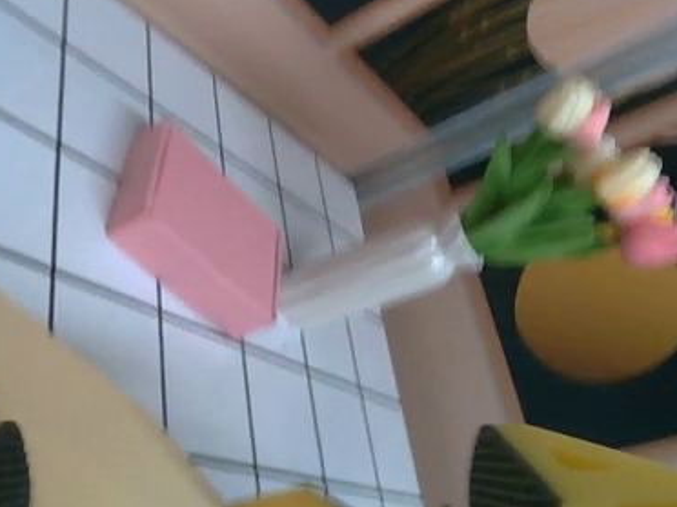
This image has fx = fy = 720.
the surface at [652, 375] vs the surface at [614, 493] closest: surface at [614, 493]
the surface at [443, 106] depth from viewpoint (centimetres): 92.5
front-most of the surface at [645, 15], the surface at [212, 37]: surface at [212, 37]
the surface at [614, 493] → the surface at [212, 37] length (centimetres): 71.6
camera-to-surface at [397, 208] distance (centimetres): 99.4
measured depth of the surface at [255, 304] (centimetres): 55.9
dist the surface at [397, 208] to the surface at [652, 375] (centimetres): 36.5
